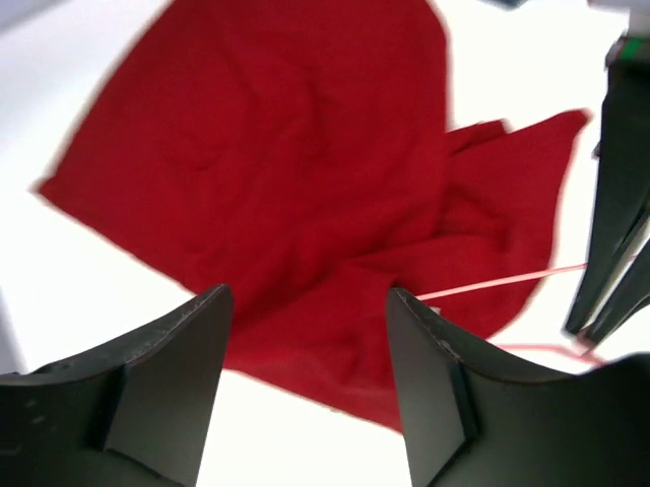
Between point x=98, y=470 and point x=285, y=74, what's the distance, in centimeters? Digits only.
42.6

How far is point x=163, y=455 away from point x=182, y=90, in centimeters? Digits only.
43.2

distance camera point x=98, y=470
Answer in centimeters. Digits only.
6.8

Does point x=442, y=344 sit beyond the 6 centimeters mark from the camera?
Yes.

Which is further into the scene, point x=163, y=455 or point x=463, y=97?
point x=463, y=97

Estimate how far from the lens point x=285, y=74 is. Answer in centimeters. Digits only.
42.7

